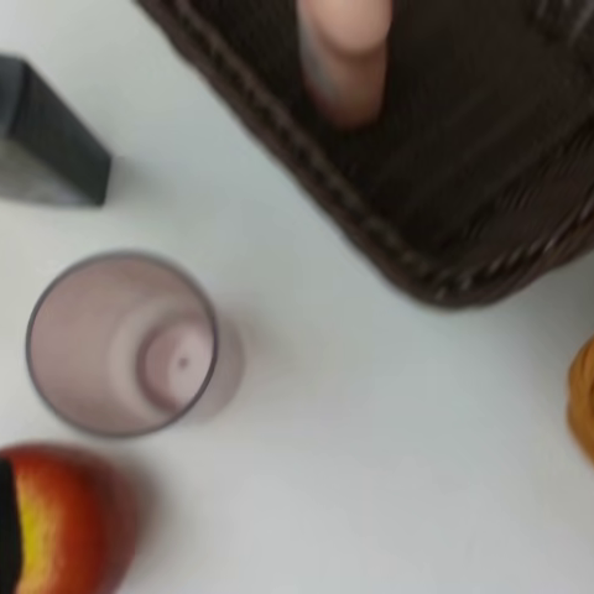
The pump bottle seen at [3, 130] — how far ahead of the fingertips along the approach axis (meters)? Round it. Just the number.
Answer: 0.18
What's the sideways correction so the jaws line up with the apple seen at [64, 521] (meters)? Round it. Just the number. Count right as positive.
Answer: -0.09
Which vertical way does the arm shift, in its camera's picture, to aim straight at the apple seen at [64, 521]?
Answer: down
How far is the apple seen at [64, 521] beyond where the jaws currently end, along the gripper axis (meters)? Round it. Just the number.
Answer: 0.14
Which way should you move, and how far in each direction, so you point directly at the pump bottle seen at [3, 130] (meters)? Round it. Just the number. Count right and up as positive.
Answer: (-0.11, 0.03)
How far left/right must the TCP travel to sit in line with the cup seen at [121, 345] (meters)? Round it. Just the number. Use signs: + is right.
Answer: -0.08
